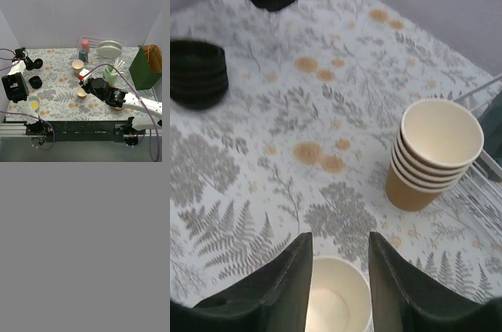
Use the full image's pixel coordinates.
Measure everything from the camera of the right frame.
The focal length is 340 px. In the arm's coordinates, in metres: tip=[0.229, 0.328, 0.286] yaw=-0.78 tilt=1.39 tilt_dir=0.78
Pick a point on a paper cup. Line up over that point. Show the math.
Paper cup: pixel (336, 308)
Where the gripper would land: (322, 331)
Error right in the picture ≈ 0.015 m
Error up in the picture ≈ 0.025 m
Picture right, in the arm's axes = (cos(yaw), sin(yaw)) = (cos(-0.78), sin(-0.78)) = (0.711, -0.703)
Picture up, in the arm's axes = (-sin(yaw), cos(yaw)) = (0.703, 0.711)
Move = error right * picture right + error up * picture up = 0.015 * (0.711, -0.703) + 0.025 * (0.703, 0.711) = (0.028, 0.007) m
Goal = tip + move = (0.229, 0.328) + (0.028, 0.007) = (0.257, 0.335) m
Distance to move = sqrt(0.028^2 + 0.007^2) = 0.029 m
Lined up to begin with (within 0.02 m)? 0.029 >= 0.02, so no
